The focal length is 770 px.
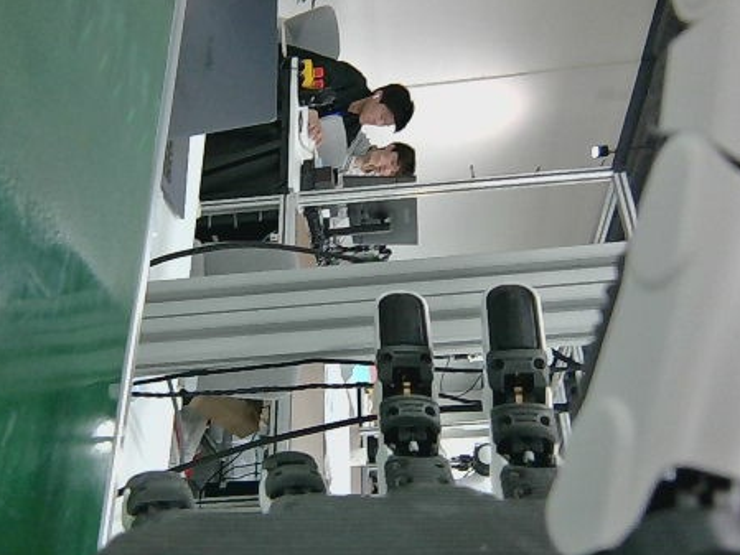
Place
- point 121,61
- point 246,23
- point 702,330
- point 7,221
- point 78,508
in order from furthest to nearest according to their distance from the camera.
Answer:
point 246,23, point 121,61, point 78,508, point 7,221, point 702,330

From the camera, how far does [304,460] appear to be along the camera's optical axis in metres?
0.228

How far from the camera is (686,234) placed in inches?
3.34

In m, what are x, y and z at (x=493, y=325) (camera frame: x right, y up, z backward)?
(0.039, -0.015, -0.242)

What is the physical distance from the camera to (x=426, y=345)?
0.246 meters

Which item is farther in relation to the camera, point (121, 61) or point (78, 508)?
point (121, 61)

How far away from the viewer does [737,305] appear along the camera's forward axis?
0.269 ft

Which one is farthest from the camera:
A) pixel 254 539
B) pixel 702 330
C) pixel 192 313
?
pixel 192 313

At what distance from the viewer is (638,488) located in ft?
0.284

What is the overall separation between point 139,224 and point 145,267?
0.072 ft

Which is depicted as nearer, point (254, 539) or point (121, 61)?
point (254, 539)

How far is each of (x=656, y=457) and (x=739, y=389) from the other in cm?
1.1

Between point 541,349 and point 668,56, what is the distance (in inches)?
5.89

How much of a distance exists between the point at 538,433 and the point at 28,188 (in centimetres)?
17.3

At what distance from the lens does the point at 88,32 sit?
0.302m

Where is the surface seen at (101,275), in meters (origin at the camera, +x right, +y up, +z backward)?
(-0.107, 0.001, -0.301)

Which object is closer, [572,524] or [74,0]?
[572,524]

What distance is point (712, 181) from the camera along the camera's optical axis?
0.274 feet

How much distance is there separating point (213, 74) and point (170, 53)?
0.749 meters

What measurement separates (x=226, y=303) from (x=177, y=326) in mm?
35

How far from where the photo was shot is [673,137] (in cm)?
8.9

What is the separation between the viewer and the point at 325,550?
10.7 centimetres

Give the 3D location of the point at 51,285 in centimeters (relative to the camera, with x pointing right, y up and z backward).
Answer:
(-10.7, -0.3, -25.2)
